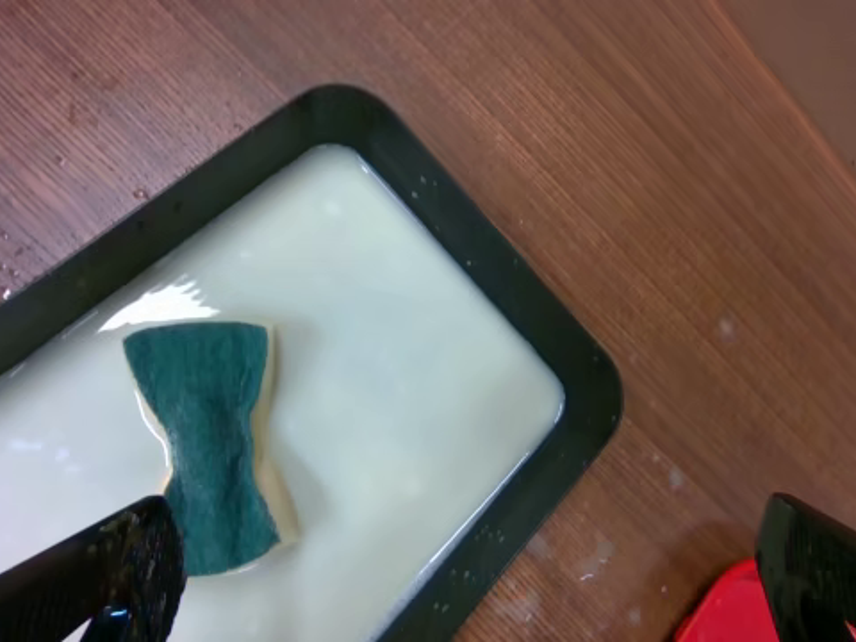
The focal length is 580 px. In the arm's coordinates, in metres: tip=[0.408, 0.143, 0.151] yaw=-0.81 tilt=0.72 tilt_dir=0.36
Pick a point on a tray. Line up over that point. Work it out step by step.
Tray: at (336, 116)
Where the gripper would land: (343, 471)
Gap right in the picture ≈ -0.014 m
Gap up in the picture ≈ 0.147 m
Picture right, in the arm's axes = (cos(yaw), sin(yaw)) = (cos(-0.81), sin(-0.81)) = (0.689, -0.724)
Picture up, in the arm's axes = (-sin(yaw), cos(yaw)) = (0.724, 0.689)
Move = gap right * picture right + gap up * picture up = -0.014 * (0.689, -0.724) + 0.147 * (0.724, 0.689) = (0.097, 0.111) m
New position = tip + move = (0.408, 0.143) + (0.097, 0.111) = (0.505, 0.254) m
Length of the move = sqrt(0.097^2 + 0.111^2) = 0.147 m
Already lined up (within 0.02 m)? 0.147 >= 0.02, so no
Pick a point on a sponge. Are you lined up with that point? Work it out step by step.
Sponge: at (202, 364)
Where the gripper would land: (343, 471)
Gap right in the picture ≈ -0.055 m
Gap up in the picture ≈ 0.039 m
Picture right, in the arm's axes = (cos(yaw), sin(yaw)) = (cos(-0.81), sin(-0.81)) = (0.689, -0.724)
Picture up, in the arm's axes = (-sin(yaw), cos(yaw)) = (0.724, 0.689)
Move = gap right * picture right + gap up * picture up = -0.055 * (0.689, -0.724) + 0.039 * (0.724, 0.689) = (-0.010, 0.067) m
New position = tip + move = (0.408, 0.143) + (-0.010, 0.067) = (0.398, 0.210) m
Length of the move = sqrt((-0.010)^2 + 0.067^2) = 0.068 m
Lined up (within 0.02 m)? 0.068 >= 0.02, so no
